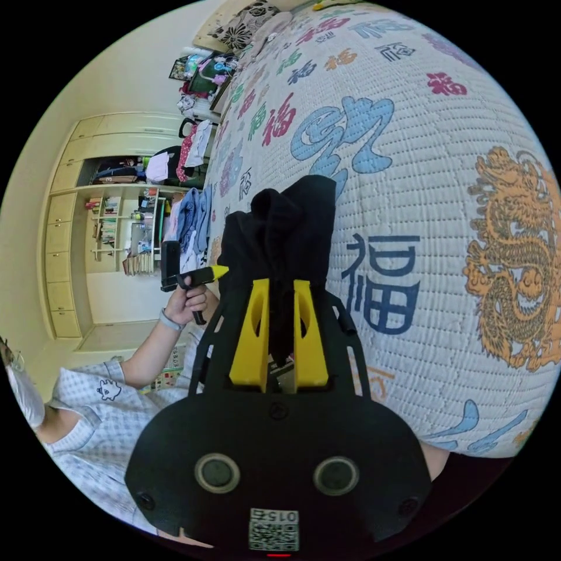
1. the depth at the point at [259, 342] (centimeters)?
7.3
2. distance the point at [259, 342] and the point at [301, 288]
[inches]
1.8
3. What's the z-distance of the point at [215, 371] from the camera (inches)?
2.4
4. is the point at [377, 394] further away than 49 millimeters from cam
yes
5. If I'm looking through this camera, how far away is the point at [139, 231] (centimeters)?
153.9
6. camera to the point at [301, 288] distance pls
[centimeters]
10.6
